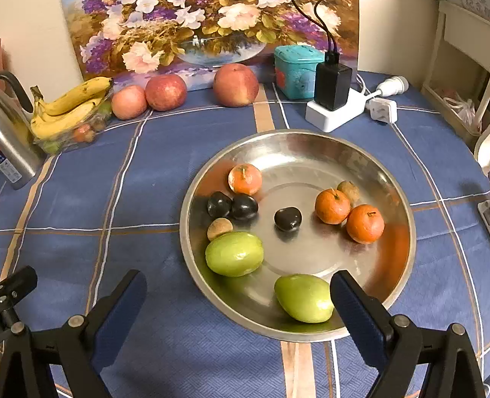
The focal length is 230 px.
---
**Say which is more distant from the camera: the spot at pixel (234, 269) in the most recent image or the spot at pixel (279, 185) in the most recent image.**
spot at pixel (279, 185) in the most recent image

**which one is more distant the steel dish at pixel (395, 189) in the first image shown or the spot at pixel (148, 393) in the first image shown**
steel dish at pixel (395, 189) in the first image shown

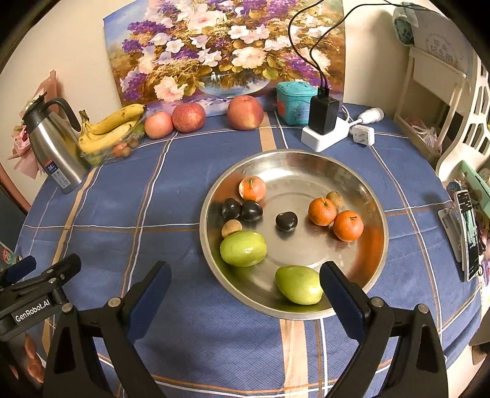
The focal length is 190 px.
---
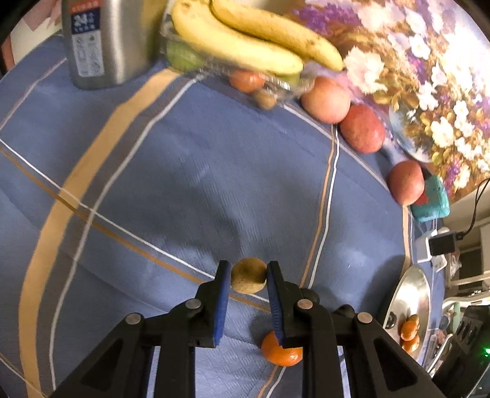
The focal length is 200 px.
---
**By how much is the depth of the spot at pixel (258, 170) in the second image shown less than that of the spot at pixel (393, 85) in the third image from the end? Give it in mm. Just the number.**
96

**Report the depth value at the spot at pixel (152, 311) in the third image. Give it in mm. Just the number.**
115

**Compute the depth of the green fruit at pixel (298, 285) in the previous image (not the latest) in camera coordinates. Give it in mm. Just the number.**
159

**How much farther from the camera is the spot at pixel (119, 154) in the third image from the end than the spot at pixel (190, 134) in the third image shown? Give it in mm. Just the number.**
153

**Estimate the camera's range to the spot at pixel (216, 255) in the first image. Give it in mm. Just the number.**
186

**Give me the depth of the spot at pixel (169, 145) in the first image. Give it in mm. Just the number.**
321

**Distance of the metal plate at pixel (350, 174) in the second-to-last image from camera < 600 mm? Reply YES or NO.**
YES

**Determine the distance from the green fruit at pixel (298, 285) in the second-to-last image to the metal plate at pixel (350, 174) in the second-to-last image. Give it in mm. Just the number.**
177

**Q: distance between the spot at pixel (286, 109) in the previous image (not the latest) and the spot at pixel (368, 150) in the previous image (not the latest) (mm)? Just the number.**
190

